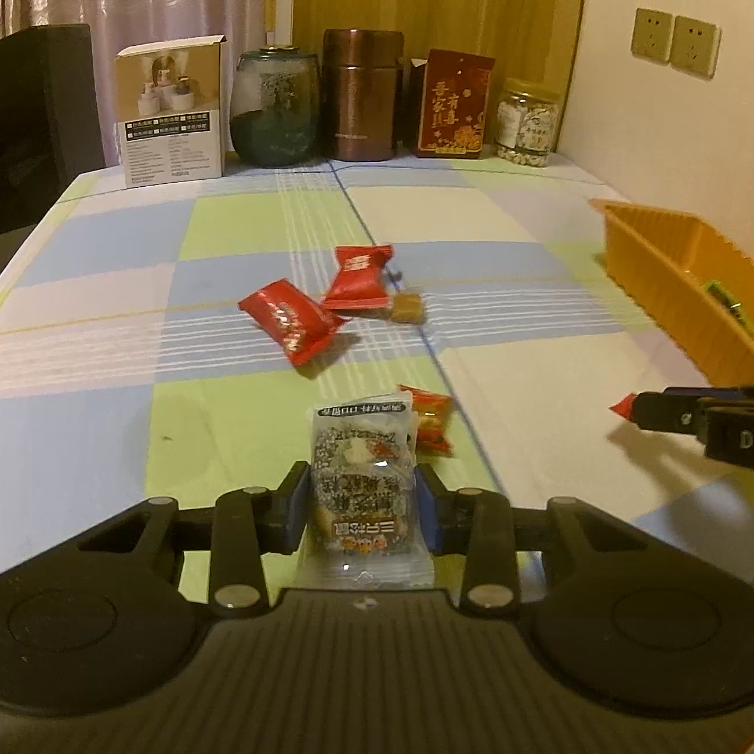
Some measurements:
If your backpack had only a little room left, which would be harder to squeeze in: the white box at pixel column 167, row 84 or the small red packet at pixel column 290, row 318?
the white box
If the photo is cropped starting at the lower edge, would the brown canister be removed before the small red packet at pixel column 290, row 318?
no
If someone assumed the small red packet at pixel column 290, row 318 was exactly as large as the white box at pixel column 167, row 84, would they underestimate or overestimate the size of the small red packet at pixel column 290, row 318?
overestimate
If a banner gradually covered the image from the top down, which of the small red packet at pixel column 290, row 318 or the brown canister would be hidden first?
the brown canister
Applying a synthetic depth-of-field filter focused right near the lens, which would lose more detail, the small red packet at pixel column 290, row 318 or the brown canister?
the brown canister
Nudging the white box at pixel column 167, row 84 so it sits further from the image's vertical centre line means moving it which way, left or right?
left
